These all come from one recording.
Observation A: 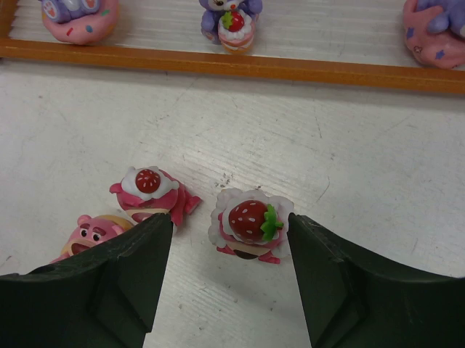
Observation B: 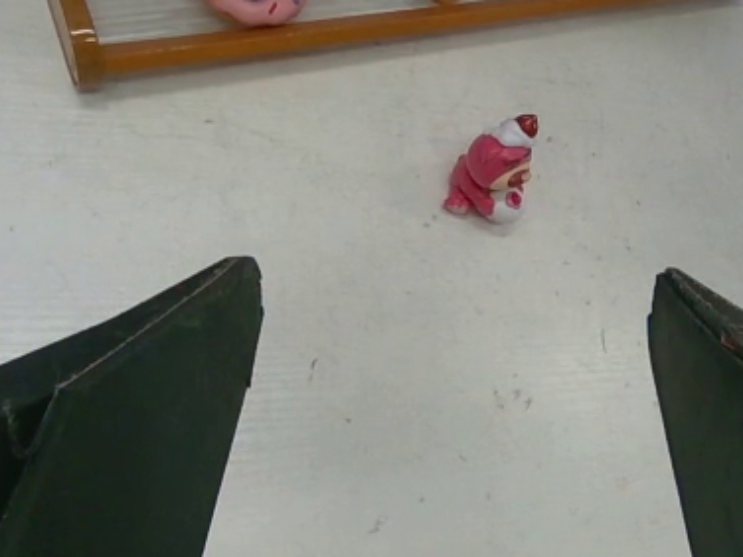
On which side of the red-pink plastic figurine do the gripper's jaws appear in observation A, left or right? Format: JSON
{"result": "right"}
